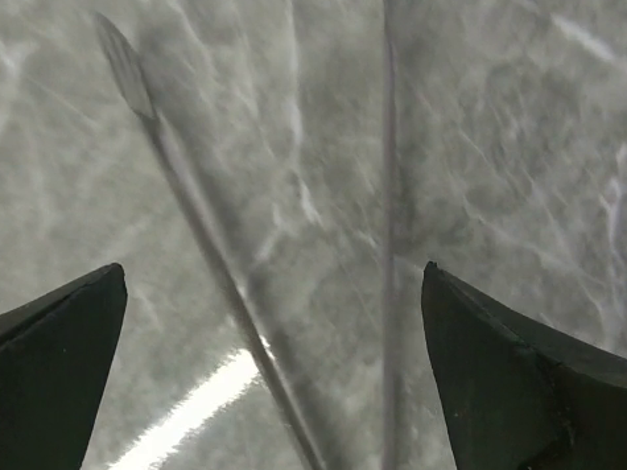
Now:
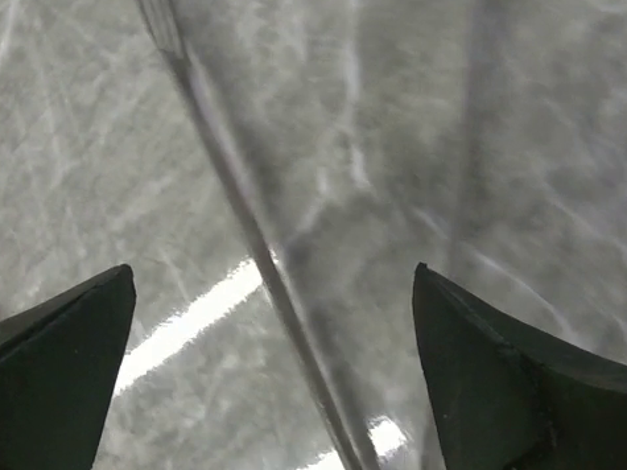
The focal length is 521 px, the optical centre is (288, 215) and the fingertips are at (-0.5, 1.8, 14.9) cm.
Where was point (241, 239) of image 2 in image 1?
[208, 271]
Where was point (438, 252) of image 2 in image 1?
[380, 268]
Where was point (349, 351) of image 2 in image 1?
[309, 367]
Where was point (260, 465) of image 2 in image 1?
out of view
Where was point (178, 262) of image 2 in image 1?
[153, 297]
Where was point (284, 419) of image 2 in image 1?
[253, 438]
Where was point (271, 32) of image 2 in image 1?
[227, 94]
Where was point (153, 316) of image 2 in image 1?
[131, 350]
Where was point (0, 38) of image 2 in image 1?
out of view
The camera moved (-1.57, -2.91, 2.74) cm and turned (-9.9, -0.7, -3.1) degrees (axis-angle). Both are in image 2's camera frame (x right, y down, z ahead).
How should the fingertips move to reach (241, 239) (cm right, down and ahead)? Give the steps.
Same point in image 1: (208, 271)
Lens distortion: small
With the camera's turn undone = (208, 271) rotated by (9.9, 0.7, 3.1) degrees = (214, 177)
Shift in y = 177 - 239 = -62 px
Pixels from centre = 177 - 215 = -38 px
Depth = (focal length * move down - pixels from centre * move ahead) / shift = (521 * (-2.91) - (-38) * 2.74) / (-62) = (-1516.11 - (-104.12)) / (-62) = -1411.99 / (-62) = 22.8 cm
Right of the camera = (x - centre x) * depth / focal length = (241 - 288) * 22.8 / 521 = -2.1 cm
Down from the camera = (y - centre y) * depth / focal length = (239 - 215) * 22.8 / 521 = 1.1 cm
From the fingertips = (right, down, depth) - fingertips = (-2.1, 1.1, 22.8) - (-0.5, 1.8, 14.9) = (-1.6, -0.7, 7.9) cm
Between the fingers? no
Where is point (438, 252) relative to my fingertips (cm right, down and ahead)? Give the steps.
Same point in image 1: (380, 268)
Lens distortion: small
With the camera's turn undone = (380, 268) rotated by (9.9, 0.7, 3.1) degrees = (386, 183)
Shift in y = 183 - 252 = -69 px
Pixels from centre = 183 - 215 = -32 px
Depth = (focal length * move down - pixels from centre * move ahead) / shift = (521 * (-2.91) - (-32) * 2.74) / (-69) = (-1516.11 - (-87.68)) / (-69) = -1428.43 / (-69) = 20.7 cm
Right of the camera = (x - centre x) * depth / focal length = (438 - 288) * 20.7 / 521 = 6.0 cm
Down from the camera = (y - centre y) * depth / focal length = (252 - 215) * 20.7 / 521 = 1.5 cm
From the fingertips = (right, down, depth) - fingertips = (6.0, 1.5, 20.7) - (-0.5, 1.8, 14.9) = (6.5, -0.3, 5.8) cm
Between the fingers? no
